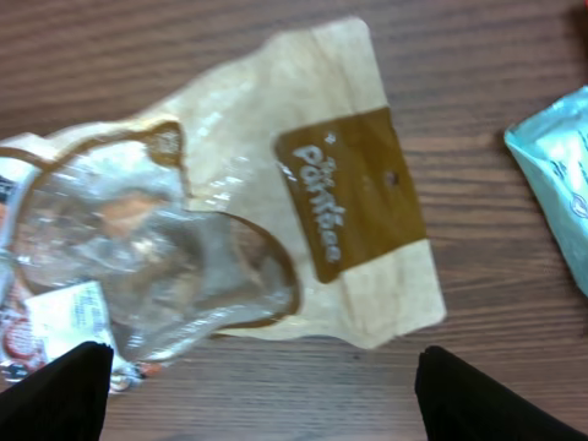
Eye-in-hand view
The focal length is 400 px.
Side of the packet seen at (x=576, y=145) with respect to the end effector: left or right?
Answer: Right
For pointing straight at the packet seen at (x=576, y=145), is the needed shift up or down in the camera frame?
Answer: Up
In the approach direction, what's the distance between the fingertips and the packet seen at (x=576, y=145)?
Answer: ~98mm
